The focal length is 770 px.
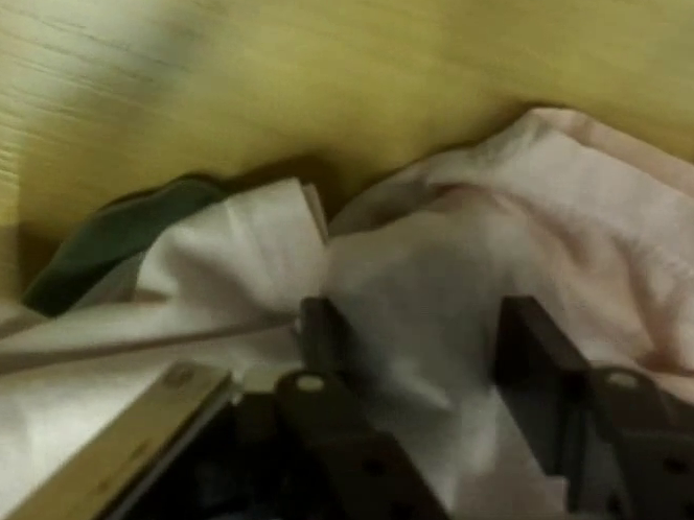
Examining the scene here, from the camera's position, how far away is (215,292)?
0.175m

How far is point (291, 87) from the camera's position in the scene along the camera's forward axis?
19.0 centimetres

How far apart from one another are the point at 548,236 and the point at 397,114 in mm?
47

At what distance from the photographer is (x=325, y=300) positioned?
6.35 inches

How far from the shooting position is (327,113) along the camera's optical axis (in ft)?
0.632

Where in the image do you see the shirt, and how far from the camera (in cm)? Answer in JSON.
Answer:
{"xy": [629, 259], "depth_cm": 18.8}

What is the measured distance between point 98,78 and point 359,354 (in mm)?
99

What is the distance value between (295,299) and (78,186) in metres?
0.077

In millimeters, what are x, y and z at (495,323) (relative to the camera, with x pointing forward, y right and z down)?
(167, 32, 14)

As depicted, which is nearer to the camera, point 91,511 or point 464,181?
point 91,511

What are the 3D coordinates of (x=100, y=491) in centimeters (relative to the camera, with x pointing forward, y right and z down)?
(9.3, -3.1, 2.9)

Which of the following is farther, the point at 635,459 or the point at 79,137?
the point at 79,137

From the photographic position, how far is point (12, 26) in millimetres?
188

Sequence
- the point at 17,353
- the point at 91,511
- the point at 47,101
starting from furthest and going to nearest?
the point at 47,101 → the point at 17,353 → the point at 91,511

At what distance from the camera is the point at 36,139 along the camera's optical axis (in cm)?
20.3

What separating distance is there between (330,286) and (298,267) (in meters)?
0.014

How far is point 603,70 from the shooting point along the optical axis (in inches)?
7.19

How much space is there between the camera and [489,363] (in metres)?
0.165
